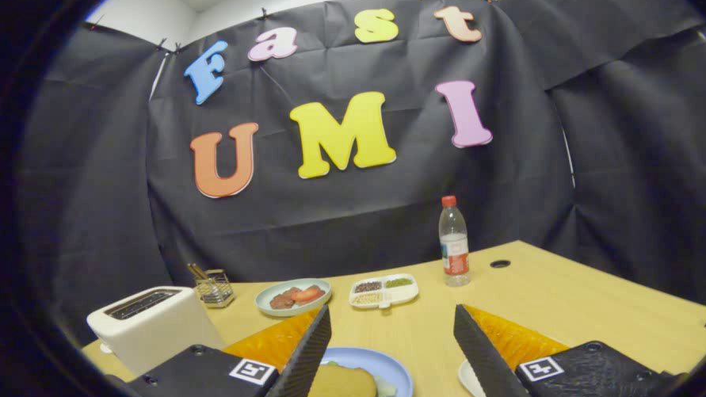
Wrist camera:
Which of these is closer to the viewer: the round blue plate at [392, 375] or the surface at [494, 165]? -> The round blue plate at [392, 375]
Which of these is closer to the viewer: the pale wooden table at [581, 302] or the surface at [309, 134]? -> The pale wooden table at [581, 302]
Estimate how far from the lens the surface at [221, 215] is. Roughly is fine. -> 0.93m
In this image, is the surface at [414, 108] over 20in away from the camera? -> Yes
